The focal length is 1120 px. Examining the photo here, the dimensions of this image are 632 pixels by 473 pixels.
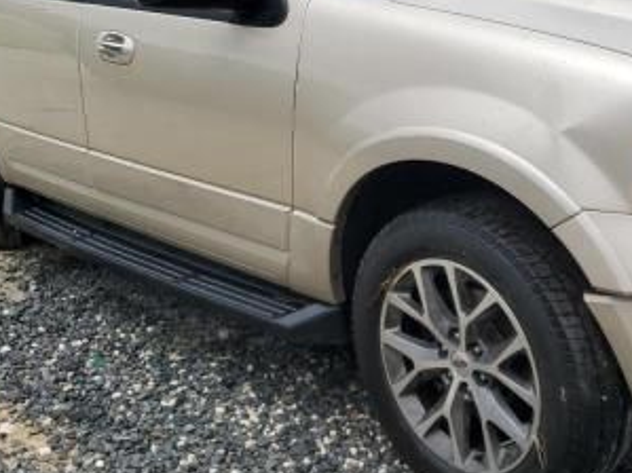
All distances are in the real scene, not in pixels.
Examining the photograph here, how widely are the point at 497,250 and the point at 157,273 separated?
61.8 inches

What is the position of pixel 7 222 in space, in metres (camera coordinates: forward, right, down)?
(5.25, -1.38, -0.07)

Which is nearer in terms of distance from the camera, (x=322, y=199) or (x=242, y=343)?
(x=322, y=199)

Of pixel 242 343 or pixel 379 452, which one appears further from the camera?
pixel 242 343

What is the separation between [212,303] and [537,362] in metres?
1.27

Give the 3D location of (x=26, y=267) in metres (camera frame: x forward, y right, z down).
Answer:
(5.38, -1.32, 0.13)

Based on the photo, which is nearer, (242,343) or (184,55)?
(184,55)

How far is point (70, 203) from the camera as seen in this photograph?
4.65m

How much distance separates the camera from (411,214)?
3.06 m

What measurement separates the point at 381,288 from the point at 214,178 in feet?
2.66

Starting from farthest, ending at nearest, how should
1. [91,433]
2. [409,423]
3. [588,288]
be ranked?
[91,433] > [409,423] > [588,288]

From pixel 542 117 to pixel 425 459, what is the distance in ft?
3.53

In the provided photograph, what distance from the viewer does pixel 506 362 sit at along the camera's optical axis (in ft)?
9.54

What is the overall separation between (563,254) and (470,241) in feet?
0.79

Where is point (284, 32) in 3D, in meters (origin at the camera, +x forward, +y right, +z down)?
(3.32, -0.09, -0.61)

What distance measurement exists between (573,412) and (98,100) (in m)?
2.23

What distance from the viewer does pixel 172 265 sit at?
13.4ft

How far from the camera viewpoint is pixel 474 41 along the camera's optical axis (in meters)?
2.83

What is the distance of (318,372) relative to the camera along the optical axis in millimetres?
4078

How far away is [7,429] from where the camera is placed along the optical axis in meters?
3.87

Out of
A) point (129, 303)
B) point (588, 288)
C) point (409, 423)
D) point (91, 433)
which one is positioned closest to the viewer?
point (588, 288)

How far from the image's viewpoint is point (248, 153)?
11.6ft

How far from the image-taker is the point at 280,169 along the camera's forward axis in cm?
343
